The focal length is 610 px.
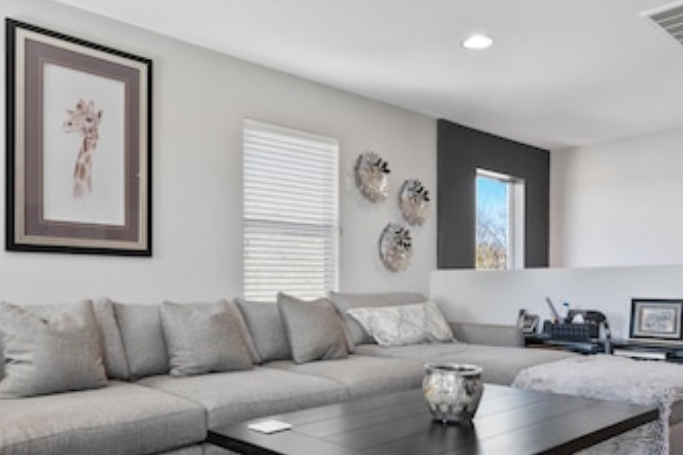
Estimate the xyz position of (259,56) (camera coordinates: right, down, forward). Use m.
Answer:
(-0.54, -1.08, 4.06)

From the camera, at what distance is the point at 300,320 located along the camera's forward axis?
145 inches

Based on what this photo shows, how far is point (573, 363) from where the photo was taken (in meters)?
3.47

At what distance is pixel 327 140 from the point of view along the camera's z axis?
460cm

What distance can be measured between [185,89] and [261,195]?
0.84 m

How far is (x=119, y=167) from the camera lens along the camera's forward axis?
345cm

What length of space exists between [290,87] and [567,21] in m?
1.82

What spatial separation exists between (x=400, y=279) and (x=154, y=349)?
2.55 m

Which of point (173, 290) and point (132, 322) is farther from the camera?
point (173, 290)

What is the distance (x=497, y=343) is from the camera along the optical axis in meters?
4.56

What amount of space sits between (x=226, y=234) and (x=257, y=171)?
52 centimetres

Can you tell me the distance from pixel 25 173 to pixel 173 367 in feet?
4.09

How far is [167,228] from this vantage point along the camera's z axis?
365 cm

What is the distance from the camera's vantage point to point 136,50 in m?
3.60

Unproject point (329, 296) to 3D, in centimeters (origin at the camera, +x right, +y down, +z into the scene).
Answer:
(-10, 51, 439)

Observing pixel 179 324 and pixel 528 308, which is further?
pixel 528 308

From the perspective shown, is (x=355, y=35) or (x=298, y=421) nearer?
(x=298, y=421)

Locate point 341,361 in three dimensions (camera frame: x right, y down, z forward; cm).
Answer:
(0, 81, 355)

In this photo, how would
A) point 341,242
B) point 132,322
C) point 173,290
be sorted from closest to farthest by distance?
point 132,322 < point 173,290 < point 341,242

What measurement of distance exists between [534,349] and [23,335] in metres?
3.24

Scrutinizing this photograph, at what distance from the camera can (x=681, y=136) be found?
5.86m

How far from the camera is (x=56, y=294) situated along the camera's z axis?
316 cm

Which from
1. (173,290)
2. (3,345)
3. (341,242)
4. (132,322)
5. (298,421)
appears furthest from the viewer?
(341,242)
